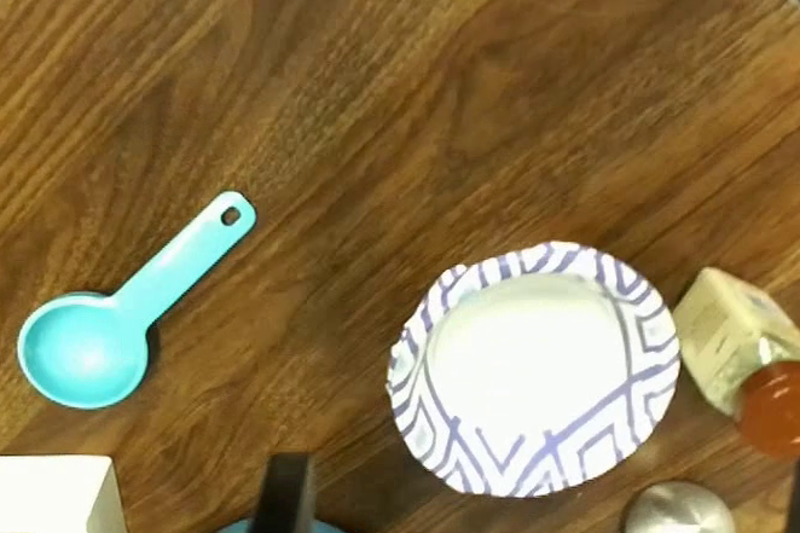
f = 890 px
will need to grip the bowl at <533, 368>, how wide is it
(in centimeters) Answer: 14.9 cm.
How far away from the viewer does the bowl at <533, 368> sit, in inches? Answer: 19.1 in.
